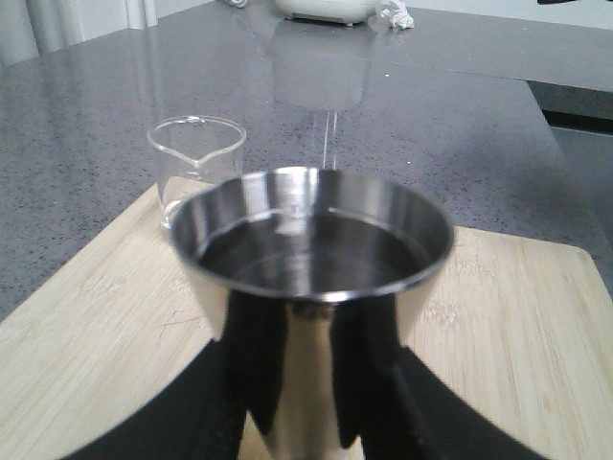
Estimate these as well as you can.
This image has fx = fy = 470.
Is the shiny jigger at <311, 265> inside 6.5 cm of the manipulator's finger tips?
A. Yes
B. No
A
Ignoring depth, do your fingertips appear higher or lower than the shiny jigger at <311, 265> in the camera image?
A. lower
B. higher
A
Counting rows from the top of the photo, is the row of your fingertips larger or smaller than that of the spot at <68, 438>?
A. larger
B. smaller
B
